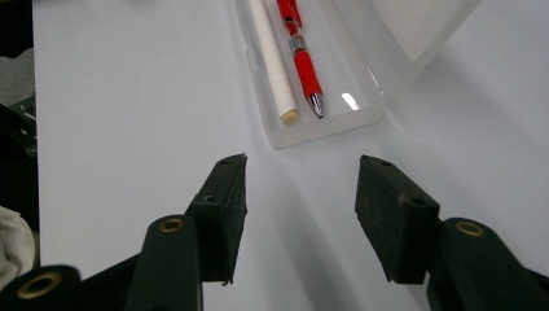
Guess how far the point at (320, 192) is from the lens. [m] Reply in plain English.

It's 0.159 m away.

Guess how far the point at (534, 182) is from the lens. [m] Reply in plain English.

It's 0.143 m away.

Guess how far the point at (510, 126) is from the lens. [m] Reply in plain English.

It's 0.159 m away.

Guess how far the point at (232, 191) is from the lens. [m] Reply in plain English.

It's 0.080 m away.

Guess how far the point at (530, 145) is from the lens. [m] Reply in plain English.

It's 0.152 m away.

